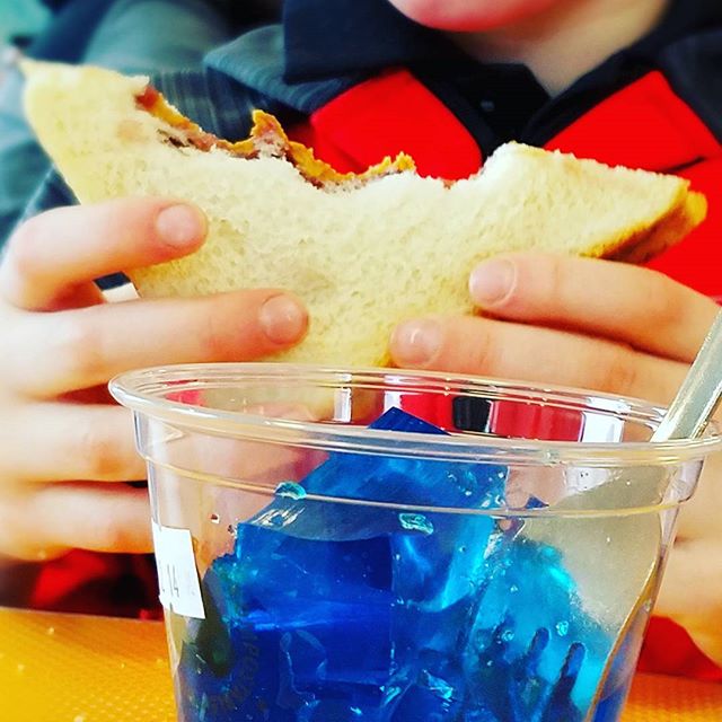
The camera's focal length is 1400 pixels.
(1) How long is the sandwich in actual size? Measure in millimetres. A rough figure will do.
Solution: ~136 mm.
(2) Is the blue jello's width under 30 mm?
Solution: No.
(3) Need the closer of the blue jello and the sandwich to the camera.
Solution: The blue jello.
